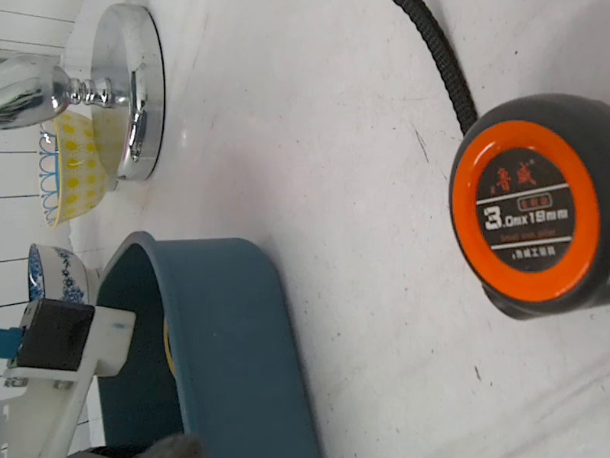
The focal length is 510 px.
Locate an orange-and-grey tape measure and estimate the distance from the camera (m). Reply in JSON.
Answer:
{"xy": [552, 207], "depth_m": 0.116}

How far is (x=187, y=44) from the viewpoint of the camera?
16.36 inches

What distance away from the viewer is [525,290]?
4.97 inches

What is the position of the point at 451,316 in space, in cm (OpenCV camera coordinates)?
(5.8, 3.2, 19.9)

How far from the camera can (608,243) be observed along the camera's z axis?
10.6 centimetres

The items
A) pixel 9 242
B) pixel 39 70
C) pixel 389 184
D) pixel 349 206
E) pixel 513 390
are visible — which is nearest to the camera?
pixel 513 390

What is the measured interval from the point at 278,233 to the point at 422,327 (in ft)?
0.407

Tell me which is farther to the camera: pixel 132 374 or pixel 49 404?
pixel 132 374

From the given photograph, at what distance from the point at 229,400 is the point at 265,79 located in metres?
0.163

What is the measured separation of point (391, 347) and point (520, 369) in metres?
0.071

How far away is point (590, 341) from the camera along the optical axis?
14.7 centimetres

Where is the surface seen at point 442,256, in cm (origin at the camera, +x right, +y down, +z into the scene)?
(5.5, 1.1, 20.0)

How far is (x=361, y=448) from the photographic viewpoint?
26.0 cm

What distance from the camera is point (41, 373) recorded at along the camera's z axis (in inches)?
12.26

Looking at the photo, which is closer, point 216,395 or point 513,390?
point 513,390

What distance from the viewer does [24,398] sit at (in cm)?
30.3

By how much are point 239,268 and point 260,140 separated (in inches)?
2.92

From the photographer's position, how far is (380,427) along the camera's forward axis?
0.246m
